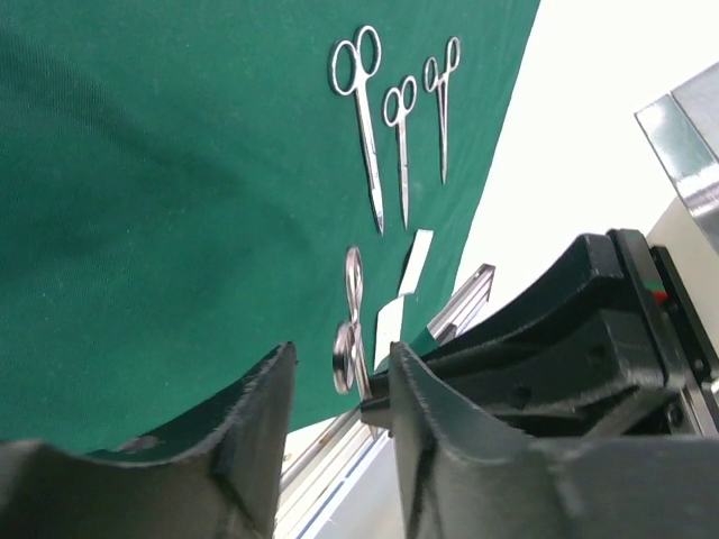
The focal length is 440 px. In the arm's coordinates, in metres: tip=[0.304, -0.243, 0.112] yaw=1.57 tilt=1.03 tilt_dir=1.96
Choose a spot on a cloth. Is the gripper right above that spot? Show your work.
Cloth: pixel (185, 207)
Going straight down, the gripper lands at: (158, 267)
Gap right in the image ≈ 0.019 m
Gap up in the image ≈ 0.022 m
Image right, in the arm's axes = (cos(yaw), sin(yaw)) = (cos(1.57), sin(1.57)) = (0.001, 1.000)
Image up, in the arm's axes = (-sin(yaw), cos(yaw)) = (-1.000, 0.001)
Move = gap right × image right + gap up × image up = 0.019 × (0.001, 1.000) + 0.022 × (-1.000, 0.001) = (-0.022, 0.019) m
Target = tip + move = (0.304, -0.243) + (-0.022, 0.019) = (0.282, -0.224) m
Length of the move = √((-0.022)² + 0.019²) = 0.029 m
Lined up (within 0.02 m)? 0.029 ≥ 0.02, so no
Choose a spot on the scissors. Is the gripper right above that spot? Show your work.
Scissors: pixel (357, 87)
Going straight down, the gripper lands at: (158, 267)
Gap right in the image ≈ 0.161 m
Gap up in the image ≈ 0.060 m
Image right, in the arm's axes = (cos(yaw), sin(yaw)) = (cos(1.57), sin(1.57)) = (0.001, 1.000)
Image up, in the arm's axes = (-sin(yaw), cos(yaw)) = (-1.000, 0.001)
Move = gap right × image right + gap up × image up = 0.161 × (0.001, 1.000) + 0.060 × (-1.000, 0.001) = (-0.060, 0.161) m
Target = tip + move = (0.304, -0.243) + (-0.060, 0.161) = (0.244, -0.082) m
Length of the move = √((-0.060)² + 0.161²) = 0.172 m
Lined up (within 0.02 m)? 0.172 ≥ 0.02, so no
